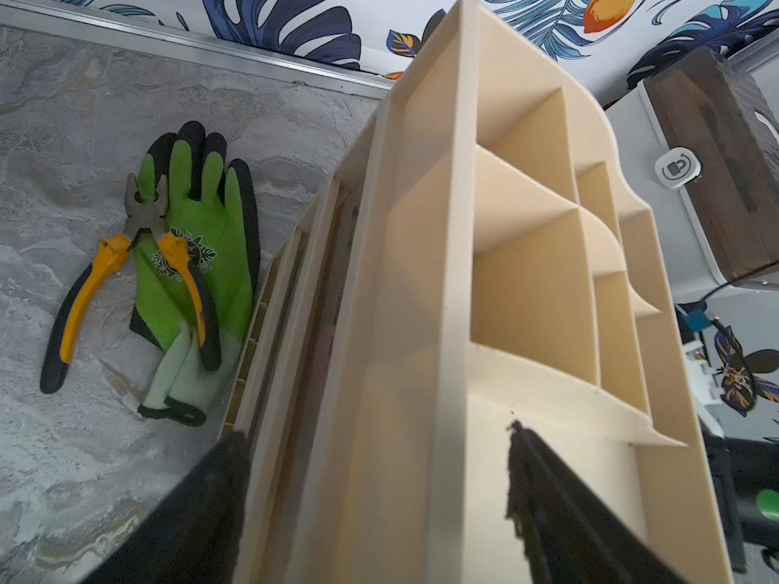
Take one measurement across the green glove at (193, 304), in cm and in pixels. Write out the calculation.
Physical span ≈ 23.1 cm
Edges: (185, 422), (205, 134)
Span in pixels = √((205 − 185)² + (422 − 134)²) = 289 px
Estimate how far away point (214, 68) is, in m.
0.403
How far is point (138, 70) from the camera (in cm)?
36.3
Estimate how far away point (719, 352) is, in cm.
68.3
